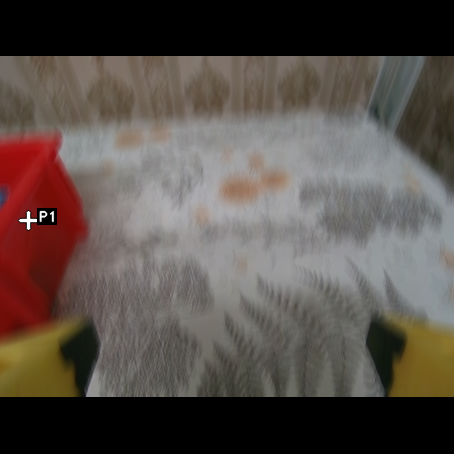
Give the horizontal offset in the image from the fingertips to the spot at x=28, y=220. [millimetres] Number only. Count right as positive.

-125

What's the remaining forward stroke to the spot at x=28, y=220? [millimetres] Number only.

87

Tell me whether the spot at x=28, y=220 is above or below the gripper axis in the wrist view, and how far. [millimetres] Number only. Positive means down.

-3

